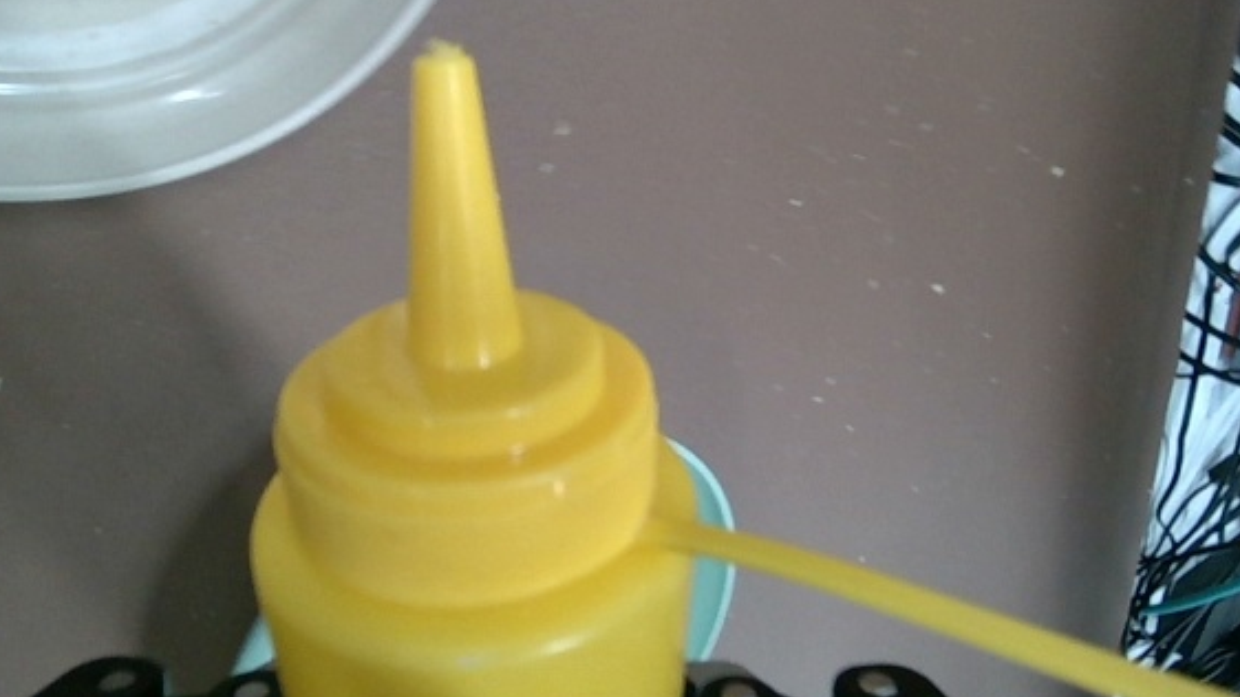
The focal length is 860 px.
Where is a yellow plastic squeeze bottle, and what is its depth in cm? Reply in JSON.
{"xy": [475, 623], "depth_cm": 7.6}
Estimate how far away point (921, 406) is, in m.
0.423
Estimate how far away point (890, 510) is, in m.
0.446
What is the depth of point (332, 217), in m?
0.230
